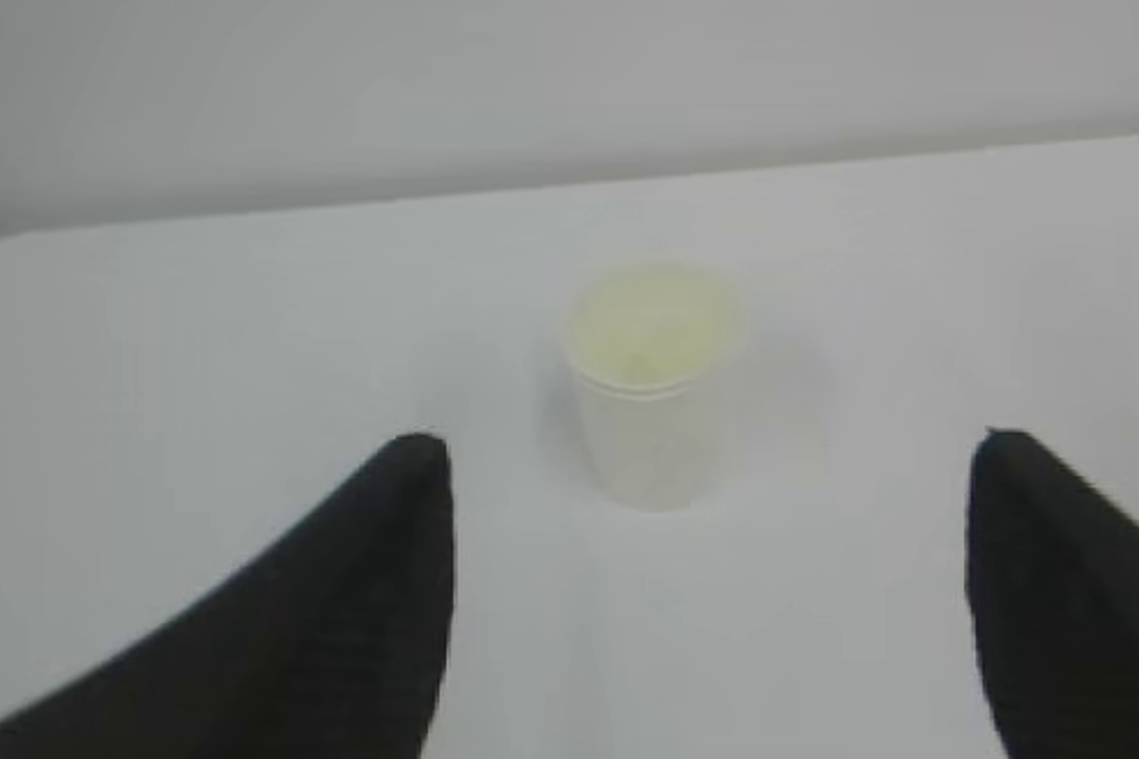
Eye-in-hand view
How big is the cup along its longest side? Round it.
Roughly 10 cm.

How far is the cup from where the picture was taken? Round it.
Roughly 45 cm.

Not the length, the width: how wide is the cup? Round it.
Roughly 5 cm.

